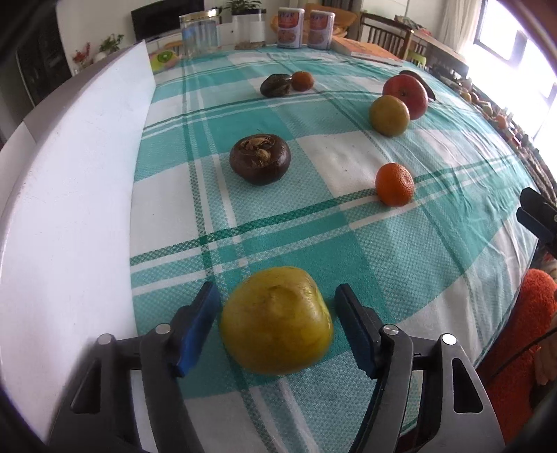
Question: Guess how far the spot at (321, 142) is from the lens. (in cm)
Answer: 18.7 cm

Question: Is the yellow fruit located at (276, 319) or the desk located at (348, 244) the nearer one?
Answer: the yellow fruit

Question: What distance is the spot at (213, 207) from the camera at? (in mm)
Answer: 148 mm

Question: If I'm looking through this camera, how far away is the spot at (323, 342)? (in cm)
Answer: 8.4 cm

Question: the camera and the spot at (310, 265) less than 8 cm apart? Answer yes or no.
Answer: no

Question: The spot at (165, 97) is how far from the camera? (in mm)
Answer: 244 mm

